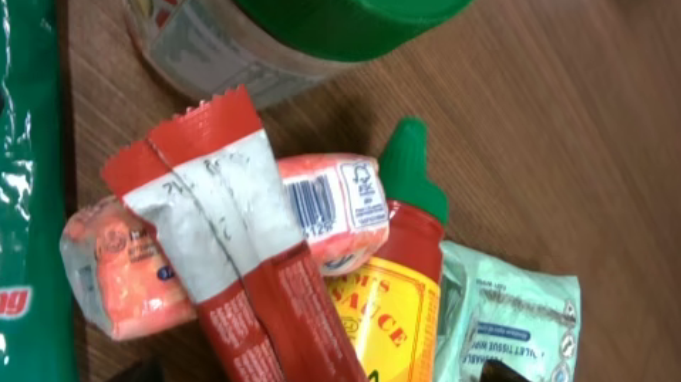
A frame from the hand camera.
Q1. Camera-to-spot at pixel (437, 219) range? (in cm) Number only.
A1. 15.4

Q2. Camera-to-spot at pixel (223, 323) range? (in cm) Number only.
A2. 8.2

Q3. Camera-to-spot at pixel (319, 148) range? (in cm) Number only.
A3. 17.8

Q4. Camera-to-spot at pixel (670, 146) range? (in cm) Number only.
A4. 38.6

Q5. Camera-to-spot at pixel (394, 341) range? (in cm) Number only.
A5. 12.9

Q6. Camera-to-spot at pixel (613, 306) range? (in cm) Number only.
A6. 31.4

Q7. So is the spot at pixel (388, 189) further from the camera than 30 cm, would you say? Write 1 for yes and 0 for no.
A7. 0

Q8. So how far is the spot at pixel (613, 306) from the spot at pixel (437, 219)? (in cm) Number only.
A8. 23.0

